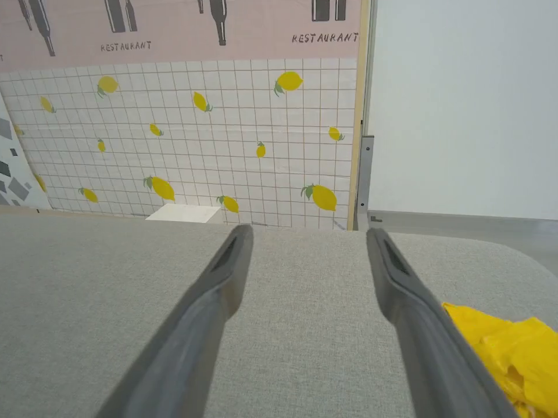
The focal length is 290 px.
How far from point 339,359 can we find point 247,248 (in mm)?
196

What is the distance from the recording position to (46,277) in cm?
37.4

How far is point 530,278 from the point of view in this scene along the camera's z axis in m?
0.338

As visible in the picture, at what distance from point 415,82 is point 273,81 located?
0.438 metres

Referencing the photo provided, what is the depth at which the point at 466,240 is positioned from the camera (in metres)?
0.427

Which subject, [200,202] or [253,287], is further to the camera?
[200,202]

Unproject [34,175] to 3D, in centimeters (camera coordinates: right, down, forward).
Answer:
(-99.1, -13.8, 121.0)

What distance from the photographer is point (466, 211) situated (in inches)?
39.37

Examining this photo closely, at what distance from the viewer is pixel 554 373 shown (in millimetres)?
180

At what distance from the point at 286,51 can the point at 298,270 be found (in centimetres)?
65.5

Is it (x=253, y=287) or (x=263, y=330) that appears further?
(x=253, y=287)

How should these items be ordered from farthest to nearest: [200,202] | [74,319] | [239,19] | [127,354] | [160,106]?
1. [200,202]
2. [160,106]
3. [239,19]
4. [74,319]
5. [127,354]

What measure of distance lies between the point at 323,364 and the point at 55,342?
9.93 inches

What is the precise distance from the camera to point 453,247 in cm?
40.2

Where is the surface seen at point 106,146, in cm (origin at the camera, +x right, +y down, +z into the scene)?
(-60.9, -22.4, 105.5)

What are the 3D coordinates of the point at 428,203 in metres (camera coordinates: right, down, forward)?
(0.551, -0.020, 1.022)

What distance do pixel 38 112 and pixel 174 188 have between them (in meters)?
0.556

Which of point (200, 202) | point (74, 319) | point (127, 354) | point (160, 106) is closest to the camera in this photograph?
point (127, 354)

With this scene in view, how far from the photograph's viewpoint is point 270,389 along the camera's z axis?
228 mm

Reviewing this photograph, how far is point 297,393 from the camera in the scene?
8.80 inches

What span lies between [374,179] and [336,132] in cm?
28.6

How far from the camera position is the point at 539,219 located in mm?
950

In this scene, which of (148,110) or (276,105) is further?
(148,110)
